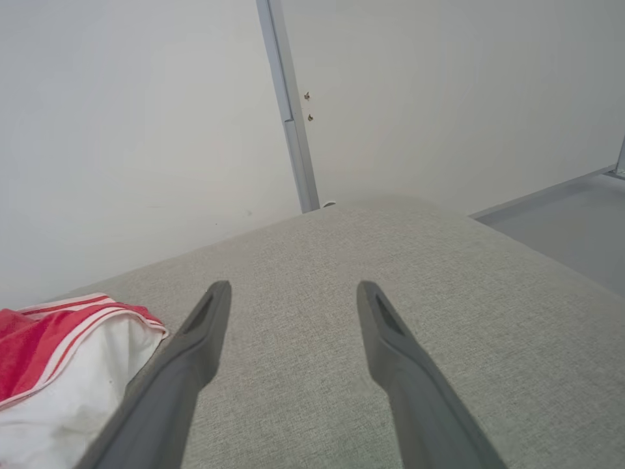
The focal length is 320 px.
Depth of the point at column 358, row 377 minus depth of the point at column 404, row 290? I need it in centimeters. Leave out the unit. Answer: -6.9
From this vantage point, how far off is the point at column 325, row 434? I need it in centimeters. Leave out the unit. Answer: 16.8
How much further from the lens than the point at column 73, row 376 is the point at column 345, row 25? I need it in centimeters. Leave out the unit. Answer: 43.0
